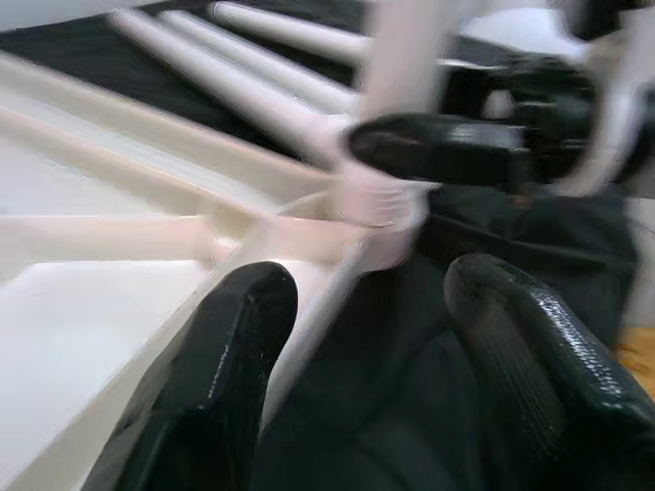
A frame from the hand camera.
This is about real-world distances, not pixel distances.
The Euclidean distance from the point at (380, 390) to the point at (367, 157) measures 3.9 inches.
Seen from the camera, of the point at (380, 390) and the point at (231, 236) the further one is the point at (231, 236).
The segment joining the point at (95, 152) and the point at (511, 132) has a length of 8.7 inches.
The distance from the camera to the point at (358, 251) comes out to 7.7 inches.
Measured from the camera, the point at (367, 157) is 6.7 inches away.
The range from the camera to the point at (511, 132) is 6.3 inches.
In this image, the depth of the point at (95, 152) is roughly 9.3 inches.
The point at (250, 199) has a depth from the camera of 9.7 inches.
